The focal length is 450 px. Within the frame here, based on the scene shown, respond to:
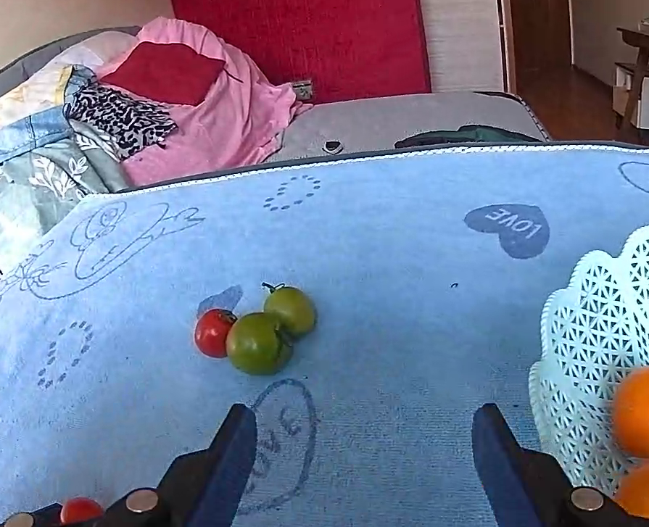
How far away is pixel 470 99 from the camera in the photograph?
6.225 ft

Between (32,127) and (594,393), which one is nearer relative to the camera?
(594,393)

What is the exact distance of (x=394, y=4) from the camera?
2524 millimetres

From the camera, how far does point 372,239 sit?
1.079ft

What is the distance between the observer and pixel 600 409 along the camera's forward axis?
0.159 meters

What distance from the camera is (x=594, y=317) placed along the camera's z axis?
0.179 meters

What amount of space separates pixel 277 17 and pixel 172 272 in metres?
2.936

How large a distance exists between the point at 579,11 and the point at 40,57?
4851 millimetres

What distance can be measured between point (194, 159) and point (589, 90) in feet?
12.069

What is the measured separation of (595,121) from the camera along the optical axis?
258.3 cm

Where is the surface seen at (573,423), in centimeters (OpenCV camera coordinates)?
(9.6, 6.1, 14.6)

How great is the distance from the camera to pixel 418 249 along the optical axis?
30.7 centimetres

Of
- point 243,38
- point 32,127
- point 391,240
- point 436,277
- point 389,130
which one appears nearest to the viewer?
point 436,277

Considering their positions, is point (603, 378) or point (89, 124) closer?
point (603, 378)

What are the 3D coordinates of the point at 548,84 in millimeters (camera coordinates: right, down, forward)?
(2055, -1736, 3582)

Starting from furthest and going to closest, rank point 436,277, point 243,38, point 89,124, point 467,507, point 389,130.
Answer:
point 243,38
point 389,130
point 89,124
point 436,277
point 467,507

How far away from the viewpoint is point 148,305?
31.4 cm

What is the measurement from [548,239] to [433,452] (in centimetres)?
18.0

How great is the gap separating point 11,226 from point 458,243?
3.178 ft

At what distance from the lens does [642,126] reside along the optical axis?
81.63 inches

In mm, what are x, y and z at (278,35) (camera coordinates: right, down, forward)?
(-342, -1579, 2790)

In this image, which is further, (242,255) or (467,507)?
(242,255)

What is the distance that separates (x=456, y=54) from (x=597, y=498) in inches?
130.70
